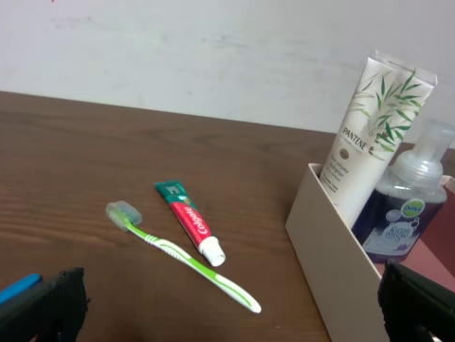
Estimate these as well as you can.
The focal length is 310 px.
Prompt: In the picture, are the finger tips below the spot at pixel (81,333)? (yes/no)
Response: no

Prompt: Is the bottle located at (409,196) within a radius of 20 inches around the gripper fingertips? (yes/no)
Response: yes

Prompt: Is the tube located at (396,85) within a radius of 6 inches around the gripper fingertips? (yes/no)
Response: no

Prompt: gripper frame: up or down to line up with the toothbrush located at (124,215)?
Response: down

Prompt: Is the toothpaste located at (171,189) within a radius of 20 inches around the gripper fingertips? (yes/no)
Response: yes

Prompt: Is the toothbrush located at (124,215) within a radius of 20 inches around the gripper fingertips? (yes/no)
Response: yes

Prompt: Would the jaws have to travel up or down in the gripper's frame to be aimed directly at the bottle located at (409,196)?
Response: down

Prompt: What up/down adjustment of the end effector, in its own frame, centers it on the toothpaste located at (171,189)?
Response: 4.4 inches down

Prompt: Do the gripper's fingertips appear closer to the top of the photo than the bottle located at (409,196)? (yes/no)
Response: no

